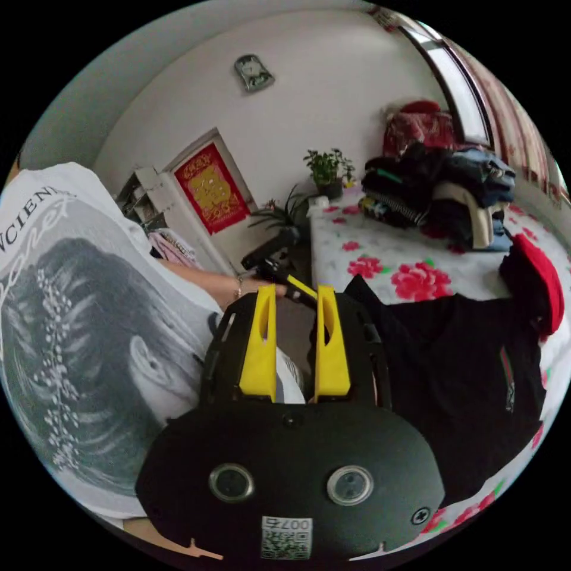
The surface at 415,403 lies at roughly 0.284 metres from the camera.
